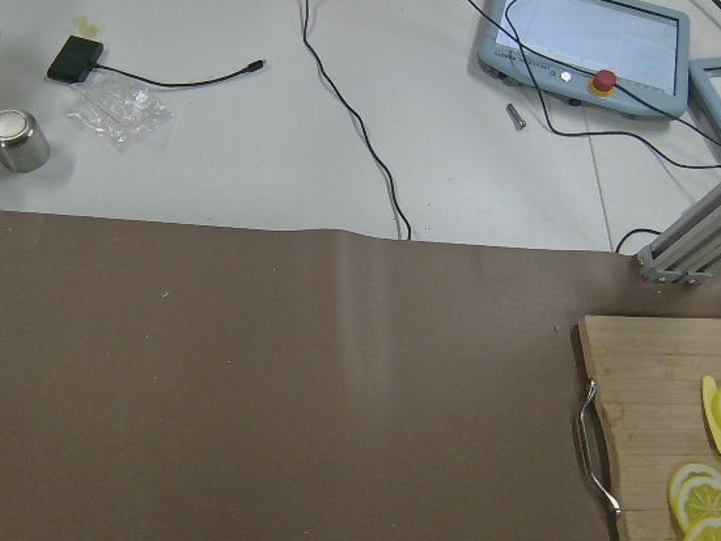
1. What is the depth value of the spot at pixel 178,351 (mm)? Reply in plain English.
The camera is separated from the spot at pixel 178,351 by 536 mm.
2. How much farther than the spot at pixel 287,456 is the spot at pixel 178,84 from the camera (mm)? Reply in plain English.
Along the optical axis, the spot at pixel 178,84 lies beyond the spot at pixel 287,456 by 297 mm.
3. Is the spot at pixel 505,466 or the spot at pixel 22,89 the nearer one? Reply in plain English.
Of the spot at pixel 505,466 and the spot at pixel 22,89, nearest the camera position is the spot at pixel 505,466.
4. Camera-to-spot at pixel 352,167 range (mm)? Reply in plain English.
The picture puts the spot at pixel 352,167 at a depth of 782 mm.
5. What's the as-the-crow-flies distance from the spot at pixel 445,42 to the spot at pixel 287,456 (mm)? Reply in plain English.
Taking depth into account, the spot at pixel 445,42 and the spot at pixel 287,456 are 660 mm apart.
